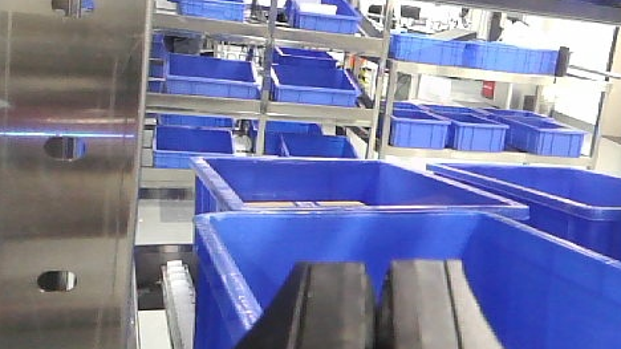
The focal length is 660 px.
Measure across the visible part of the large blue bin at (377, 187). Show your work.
Actual size ≈ 37.8 cm
Edge pixels: (196, 184), (480, 190)
Size in pixels = sqrt((480 - 196)^2 + (190 - 184)^2) = 284 px
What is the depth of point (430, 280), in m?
0.11
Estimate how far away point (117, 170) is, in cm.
24.7
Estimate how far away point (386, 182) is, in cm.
104.8
